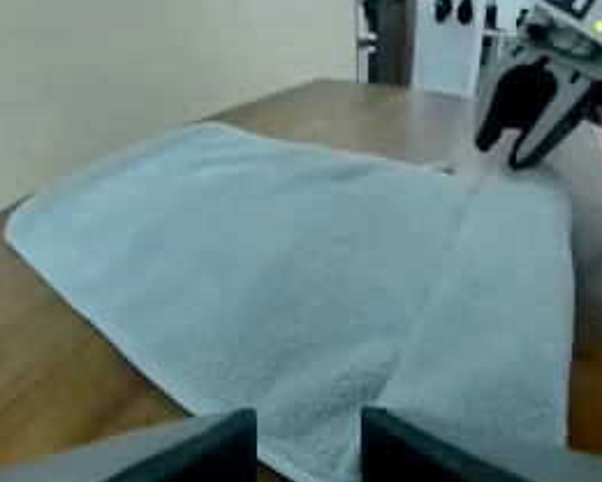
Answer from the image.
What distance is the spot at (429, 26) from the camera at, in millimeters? Approx. 2694 mm
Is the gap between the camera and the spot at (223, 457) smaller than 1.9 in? No
